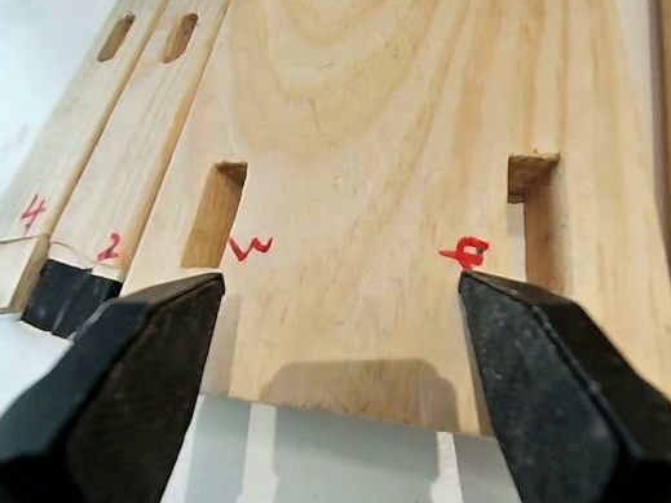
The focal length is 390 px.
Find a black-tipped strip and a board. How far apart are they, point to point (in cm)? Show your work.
Black-tipped strip: pixel (70, 294), depth ≈ 13.8 cm
Board: pixel (411, 83), depth ≈ 12.9 cm
Gap in the image plane ≈ 13.7 cm
Depth gap = 13.8 − 12.9 = 0.9 cm
Total distance = √(gap in the image plane² + depth gap²) = √(13.7² + 0.9²) = 13.7 cm
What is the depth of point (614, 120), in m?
0.109
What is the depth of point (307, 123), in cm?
13.4
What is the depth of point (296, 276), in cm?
11.0
